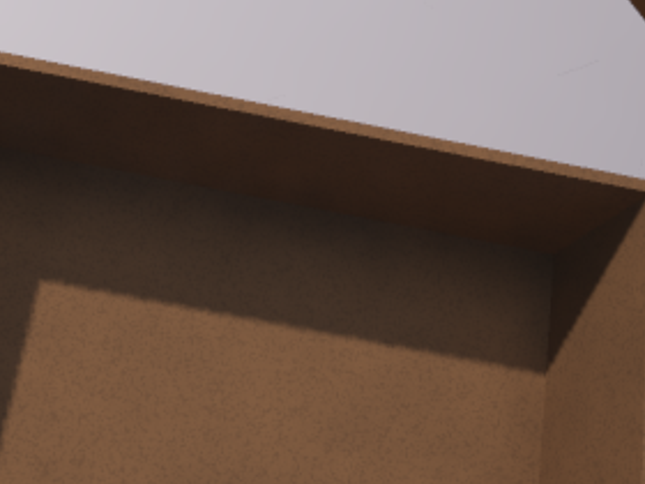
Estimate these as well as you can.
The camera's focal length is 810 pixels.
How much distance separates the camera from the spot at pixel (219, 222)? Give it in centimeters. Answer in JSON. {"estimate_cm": 29.4}
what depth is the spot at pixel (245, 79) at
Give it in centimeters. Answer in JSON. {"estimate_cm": 31.8}
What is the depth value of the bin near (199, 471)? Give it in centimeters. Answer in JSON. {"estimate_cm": 26.5}
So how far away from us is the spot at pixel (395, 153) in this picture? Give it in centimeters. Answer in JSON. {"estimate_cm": 25.4}
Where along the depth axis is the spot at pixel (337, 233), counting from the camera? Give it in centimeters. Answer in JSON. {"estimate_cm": 30.2}
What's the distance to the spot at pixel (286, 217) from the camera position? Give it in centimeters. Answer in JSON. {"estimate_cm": 30.0}
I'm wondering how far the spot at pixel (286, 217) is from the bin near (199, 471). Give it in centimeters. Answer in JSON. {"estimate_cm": 9.7}
